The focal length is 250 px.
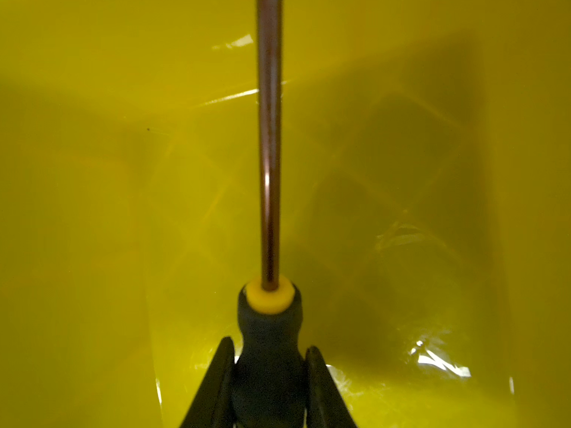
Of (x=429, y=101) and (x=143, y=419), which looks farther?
(x=143, y=419)

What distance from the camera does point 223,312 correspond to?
121 mm

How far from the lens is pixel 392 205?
0.312ft

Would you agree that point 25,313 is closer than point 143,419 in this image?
Yes

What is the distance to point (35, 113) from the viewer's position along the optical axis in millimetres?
89

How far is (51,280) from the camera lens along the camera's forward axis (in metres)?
0.095

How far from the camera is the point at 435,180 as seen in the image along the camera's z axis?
0.090 meters

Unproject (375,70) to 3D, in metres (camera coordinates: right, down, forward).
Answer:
(0.034, -0.050, 0.093)

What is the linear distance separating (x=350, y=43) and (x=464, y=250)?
0.080 meters

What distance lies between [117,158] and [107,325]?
7.0 centimetres

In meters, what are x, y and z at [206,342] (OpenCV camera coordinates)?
(-0.039, 0.060, 0.126)

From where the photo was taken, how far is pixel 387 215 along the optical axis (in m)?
0.096

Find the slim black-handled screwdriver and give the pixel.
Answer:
(270, 206)

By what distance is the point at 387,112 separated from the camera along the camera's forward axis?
0.093 metres

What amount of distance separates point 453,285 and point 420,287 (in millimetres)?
11

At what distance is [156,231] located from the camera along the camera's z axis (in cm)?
12.5

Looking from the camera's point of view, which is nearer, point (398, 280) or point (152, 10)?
point (152, 10)

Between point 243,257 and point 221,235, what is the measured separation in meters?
0.014
